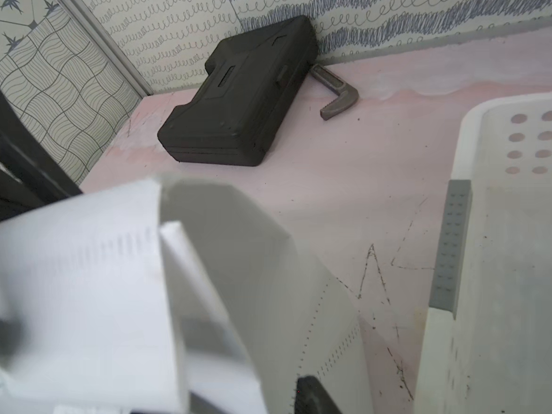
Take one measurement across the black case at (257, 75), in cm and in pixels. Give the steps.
Actual span ~ 24.9 cm
Edges: (199, 161), (298, 16)
Span in the image = sqrt((298 - 199)**2 + (161 - 16)**2) = 176 px
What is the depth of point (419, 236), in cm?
27.4
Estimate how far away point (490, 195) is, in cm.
25.7
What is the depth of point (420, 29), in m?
0.417
